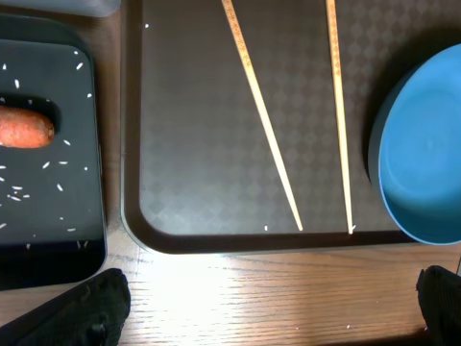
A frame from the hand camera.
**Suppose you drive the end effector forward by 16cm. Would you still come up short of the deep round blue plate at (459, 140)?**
yes

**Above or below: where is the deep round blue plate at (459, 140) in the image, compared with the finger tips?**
above

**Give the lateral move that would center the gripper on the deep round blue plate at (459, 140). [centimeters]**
right by 21.8cm

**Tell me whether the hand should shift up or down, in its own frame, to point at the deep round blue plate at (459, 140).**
down

